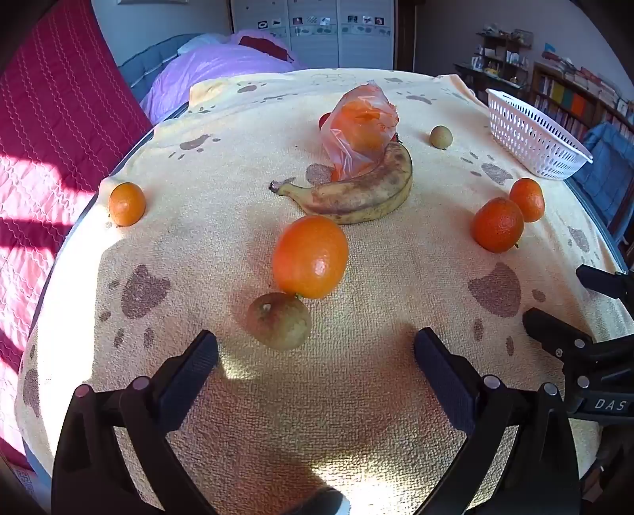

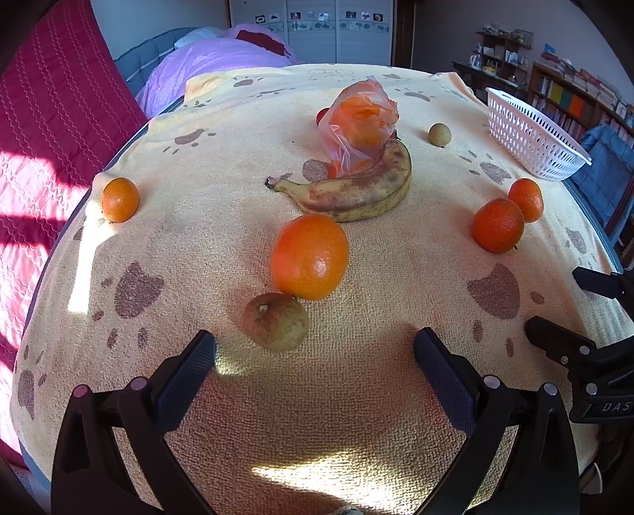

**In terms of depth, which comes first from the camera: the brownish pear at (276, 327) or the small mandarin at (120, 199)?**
The brownish pear

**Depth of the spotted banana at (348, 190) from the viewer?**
14.3 centimetres

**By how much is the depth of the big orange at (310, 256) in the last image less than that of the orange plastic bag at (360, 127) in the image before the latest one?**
5.8 centimetres

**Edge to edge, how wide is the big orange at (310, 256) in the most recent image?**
3.4 centimetres

